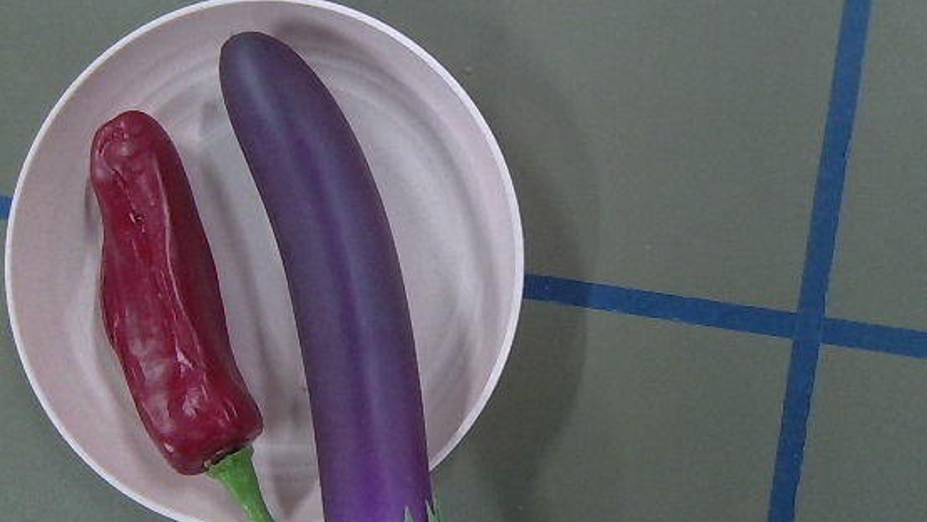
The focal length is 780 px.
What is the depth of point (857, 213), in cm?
29.1
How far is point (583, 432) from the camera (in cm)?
30.1
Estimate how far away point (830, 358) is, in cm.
29.2
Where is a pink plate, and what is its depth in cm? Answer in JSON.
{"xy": [454, 183], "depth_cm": 29.9}
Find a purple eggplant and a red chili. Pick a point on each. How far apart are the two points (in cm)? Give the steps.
Purple eggplant: pixel (343, 333), depth ≈ 25.8 cm
Red chili: pixel (159, 301), depth ≈ 28.1 cm
Gap in the image plane ≈ 7.3 cm
Depth gap = 28.1 − 25.8 = 2.3 cm
Distance = √(gap in the image plane² + depth gap²) = √(7.3² + 2.3²) = 7.7 cm
